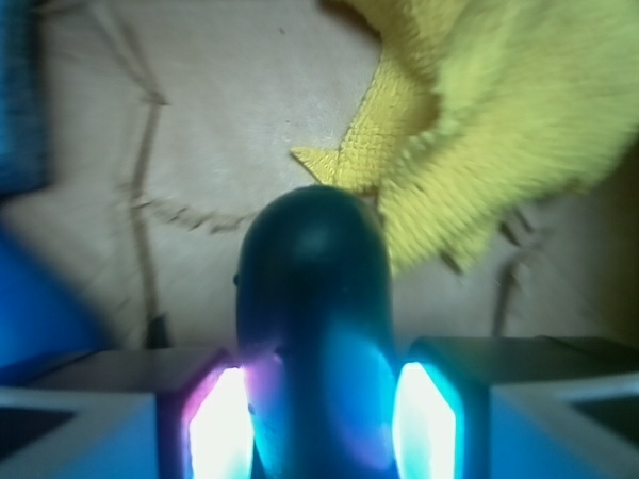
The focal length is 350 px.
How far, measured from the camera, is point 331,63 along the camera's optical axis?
10.8 centimetres

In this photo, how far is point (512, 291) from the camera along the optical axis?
11.2cm

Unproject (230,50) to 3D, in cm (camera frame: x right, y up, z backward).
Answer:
(-2.7, 5.7, -10.4)

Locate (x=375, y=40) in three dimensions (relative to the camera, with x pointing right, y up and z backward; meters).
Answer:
(0.018, 0.063, -0.110)

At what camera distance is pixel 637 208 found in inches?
4.46

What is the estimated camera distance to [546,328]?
0.113 m

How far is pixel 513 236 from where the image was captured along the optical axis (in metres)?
0.112

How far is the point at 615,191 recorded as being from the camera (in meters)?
0.113

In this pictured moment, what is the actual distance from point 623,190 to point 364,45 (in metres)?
0.099

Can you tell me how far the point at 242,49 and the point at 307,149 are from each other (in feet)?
0.118

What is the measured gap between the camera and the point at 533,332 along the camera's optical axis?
0.369ft

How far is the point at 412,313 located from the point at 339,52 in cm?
8.4

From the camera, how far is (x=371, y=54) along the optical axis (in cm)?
10.9

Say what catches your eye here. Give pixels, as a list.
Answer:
- yellow cloth [517, 103]
- pickle [315, 339]
